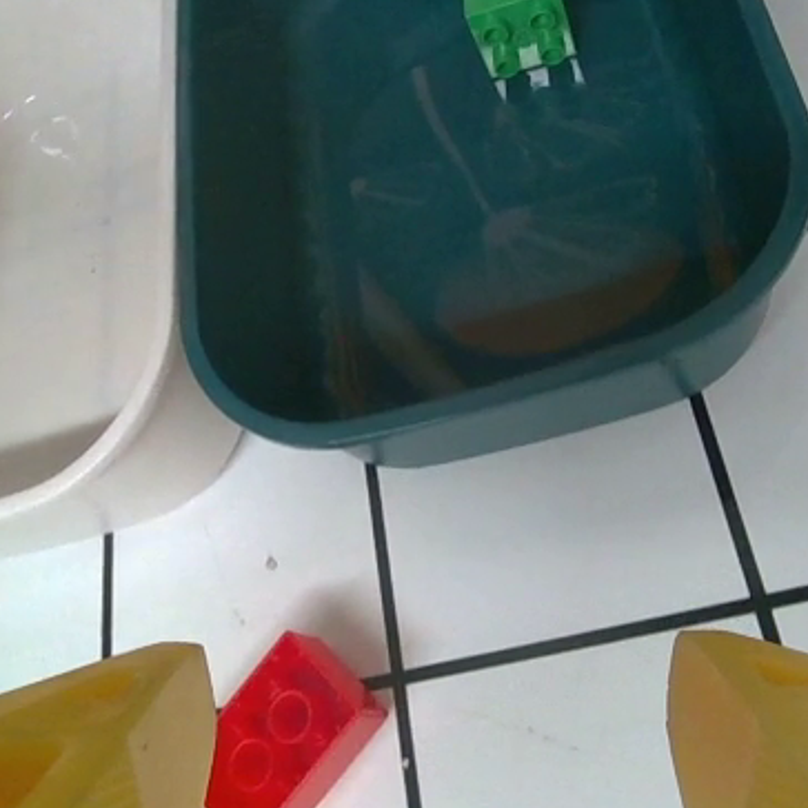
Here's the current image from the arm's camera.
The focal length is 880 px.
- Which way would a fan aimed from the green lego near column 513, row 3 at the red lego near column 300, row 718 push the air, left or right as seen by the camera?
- left
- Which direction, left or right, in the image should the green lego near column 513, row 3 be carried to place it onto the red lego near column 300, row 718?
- left
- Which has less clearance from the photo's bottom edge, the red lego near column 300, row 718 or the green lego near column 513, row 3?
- the red lego
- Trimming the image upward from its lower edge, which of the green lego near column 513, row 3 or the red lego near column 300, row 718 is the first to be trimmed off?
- the red lego
